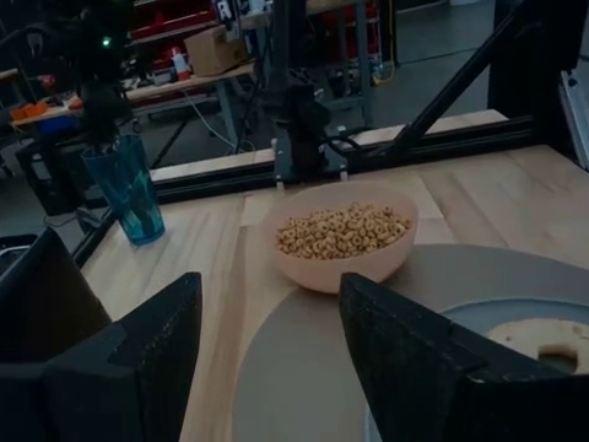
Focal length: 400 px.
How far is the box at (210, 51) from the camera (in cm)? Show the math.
Physical span: about 39.9 cm
Opposite edges: (189, 60), (243, 40)
Span in pixels = sqrt((243 - 189)^2 + (60 - 40)^2) = 58 px
Distance from the camera = focal length * physical span / span in pixels = 400 * 39.9 / 58 = 275.2 cm
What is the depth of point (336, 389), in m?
0.339
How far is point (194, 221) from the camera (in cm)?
65.8
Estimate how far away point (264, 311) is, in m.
0.441
